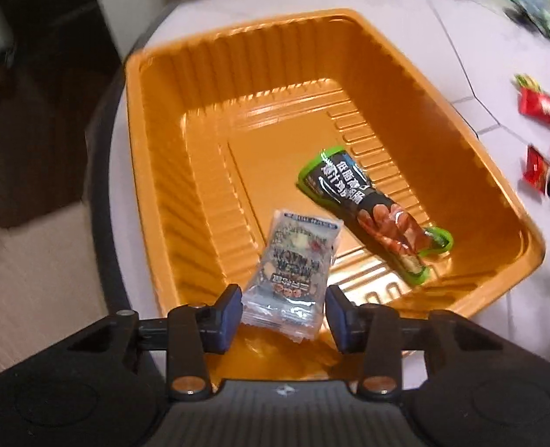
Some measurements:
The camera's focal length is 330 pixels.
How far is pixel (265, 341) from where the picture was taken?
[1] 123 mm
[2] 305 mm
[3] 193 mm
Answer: 3
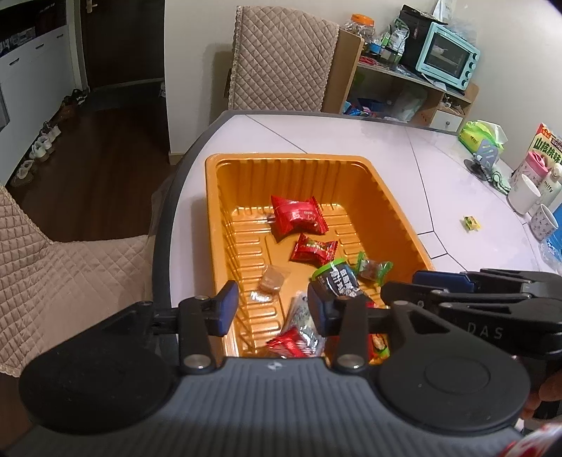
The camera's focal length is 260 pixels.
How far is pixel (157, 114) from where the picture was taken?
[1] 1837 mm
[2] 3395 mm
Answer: 1
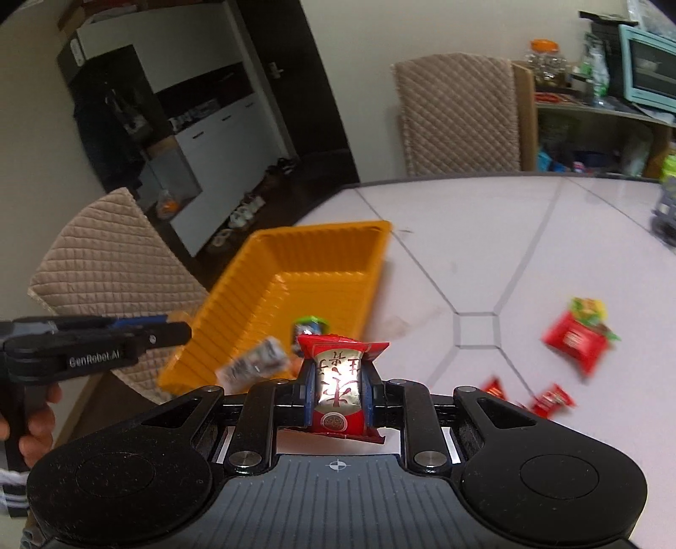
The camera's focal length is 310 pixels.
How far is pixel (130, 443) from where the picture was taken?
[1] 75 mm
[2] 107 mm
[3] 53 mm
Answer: 3
